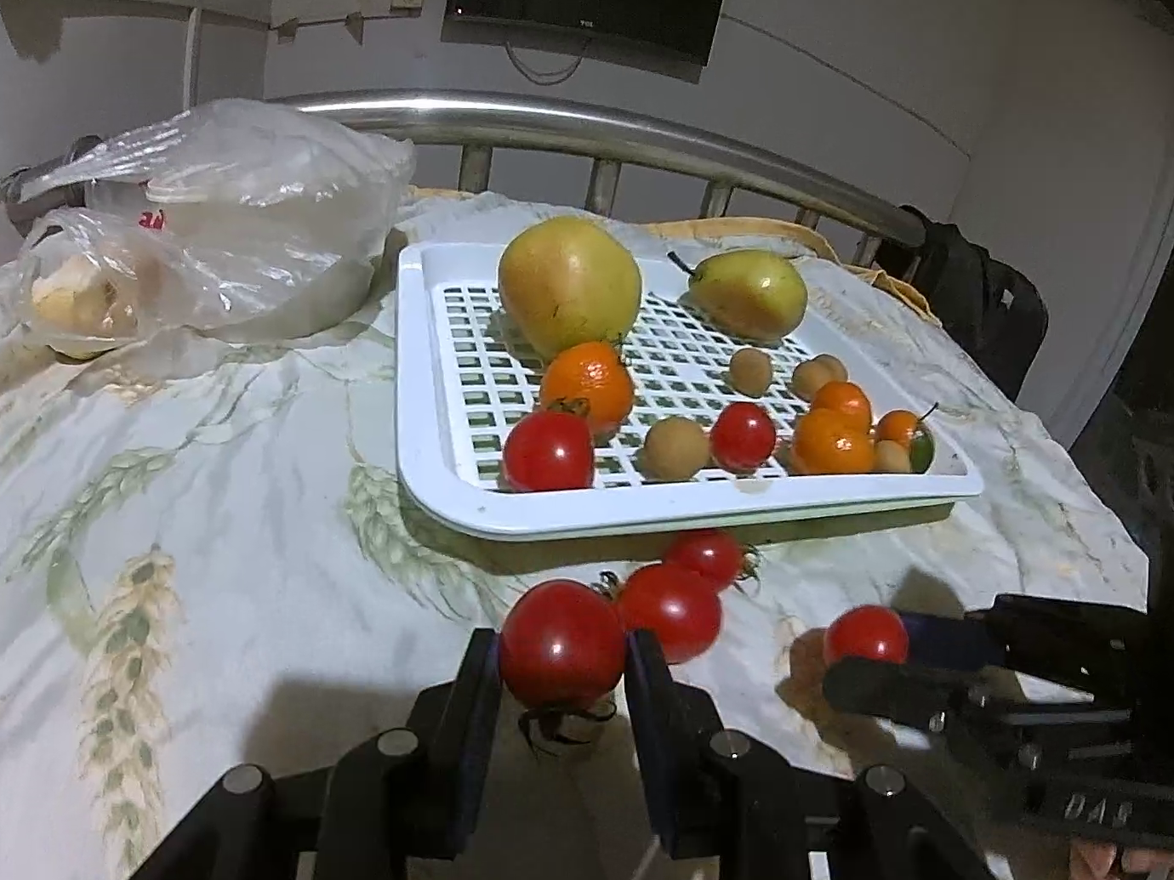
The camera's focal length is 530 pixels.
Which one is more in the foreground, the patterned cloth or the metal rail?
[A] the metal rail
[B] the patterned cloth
[B] the patterned cloth

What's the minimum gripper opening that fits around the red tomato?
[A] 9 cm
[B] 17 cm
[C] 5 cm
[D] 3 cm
[D] 3 cm

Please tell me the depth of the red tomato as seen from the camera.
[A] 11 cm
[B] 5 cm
[A] 11 cm

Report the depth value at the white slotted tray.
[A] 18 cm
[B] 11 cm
[A] 18 cm

